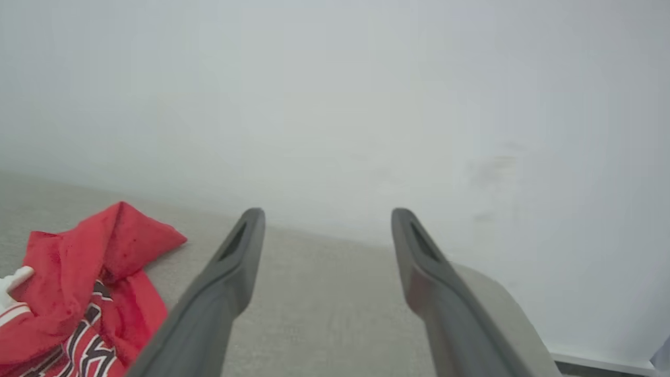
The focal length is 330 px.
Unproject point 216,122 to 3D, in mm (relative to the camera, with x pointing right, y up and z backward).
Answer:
(-223, 125, -602)

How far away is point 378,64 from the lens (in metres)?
0.54

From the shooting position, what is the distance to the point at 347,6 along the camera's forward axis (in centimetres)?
51.5

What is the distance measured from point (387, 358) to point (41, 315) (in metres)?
0.30

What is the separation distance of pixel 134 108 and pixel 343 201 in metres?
0.44

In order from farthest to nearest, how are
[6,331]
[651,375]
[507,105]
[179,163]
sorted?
[651,375] → [179,163] → [507,105] → [6,331]

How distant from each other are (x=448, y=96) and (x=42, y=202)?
65.2 cm

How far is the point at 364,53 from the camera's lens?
53.8 centimetres

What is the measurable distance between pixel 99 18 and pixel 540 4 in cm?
73.0

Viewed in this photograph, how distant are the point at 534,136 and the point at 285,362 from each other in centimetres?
54.1

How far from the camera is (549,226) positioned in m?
0.62

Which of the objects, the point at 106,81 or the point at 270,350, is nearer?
the point at 270,350

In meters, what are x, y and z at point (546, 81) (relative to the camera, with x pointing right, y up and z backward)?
(0.344, 0.175, -0.530)

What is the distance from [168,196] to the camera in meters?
0.67

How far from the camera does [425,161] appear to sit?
59.6cm

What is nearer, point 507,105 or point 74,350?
point 74,350

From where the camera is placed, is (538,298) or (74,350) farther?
(538,298)

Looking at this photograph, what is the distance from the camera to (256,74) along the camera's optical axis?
0.56 metres

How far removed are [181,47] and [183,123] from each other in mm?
135

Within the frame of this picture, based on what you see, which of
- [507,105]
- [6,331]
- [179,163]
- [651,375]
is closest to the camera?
[6,331]

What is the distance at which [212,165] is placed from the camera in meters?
0.64

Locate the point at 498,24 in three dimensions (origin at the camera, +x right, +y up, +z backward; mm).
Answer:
(253, 255, -506)

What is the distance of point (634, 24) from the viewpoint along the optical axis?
1.606ft
